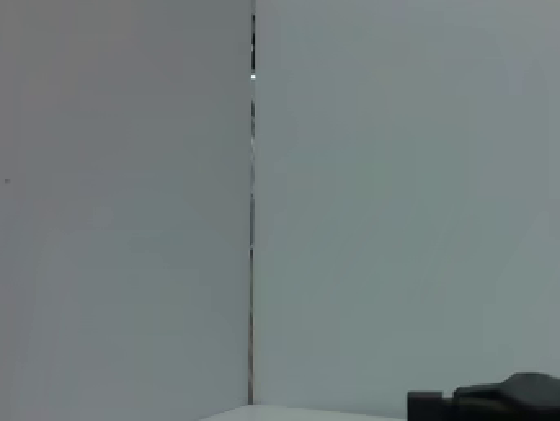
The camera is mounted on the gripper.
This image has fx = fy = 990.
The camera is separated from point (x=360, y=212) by 88.9cm.
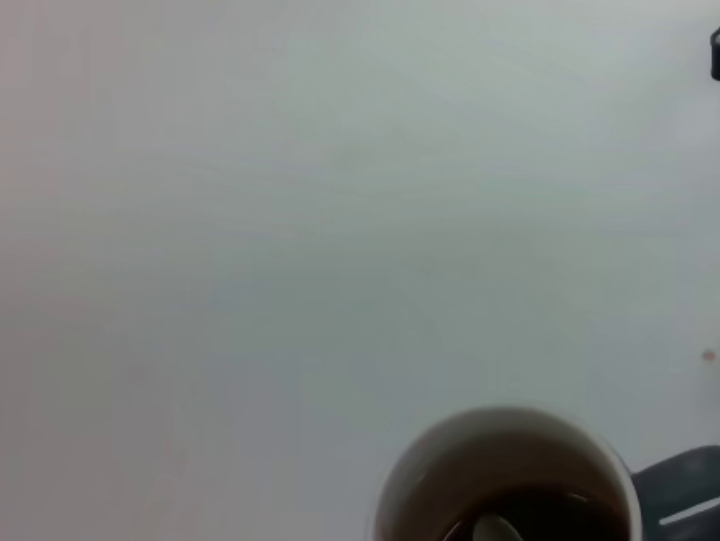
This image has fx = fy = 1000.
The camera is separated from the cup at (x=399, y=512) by 31.5cm.
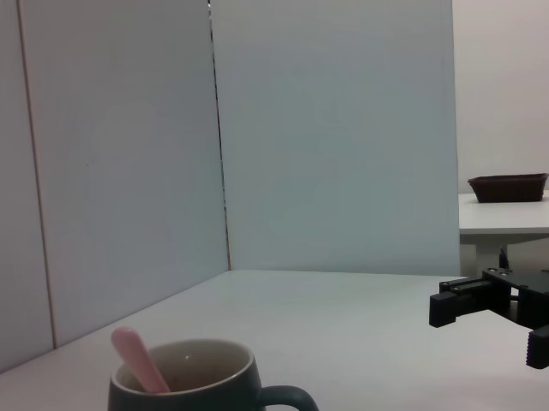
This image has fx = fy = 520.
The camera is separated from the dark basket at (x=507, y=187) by 211.2cm.
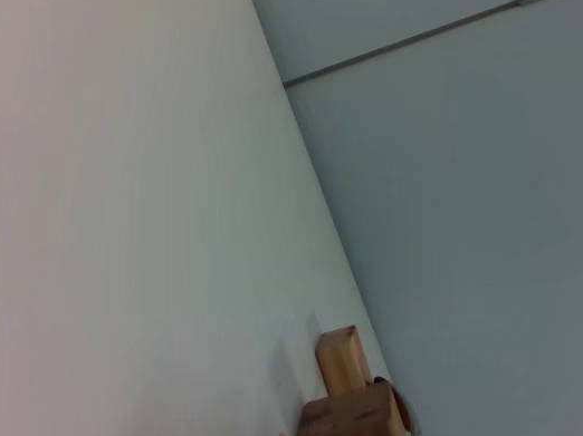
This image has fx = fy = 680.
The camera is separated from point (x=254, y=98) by 33.1cm.
